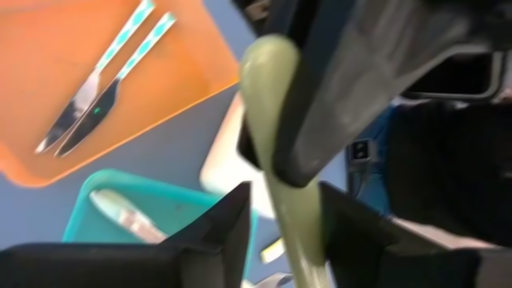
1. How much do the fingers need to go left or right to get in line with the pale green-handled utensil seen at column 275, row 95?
0.5 centimetres to the left
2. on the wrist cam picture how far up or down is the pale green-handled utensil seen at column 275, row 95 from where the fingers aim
4.4 centimetres up
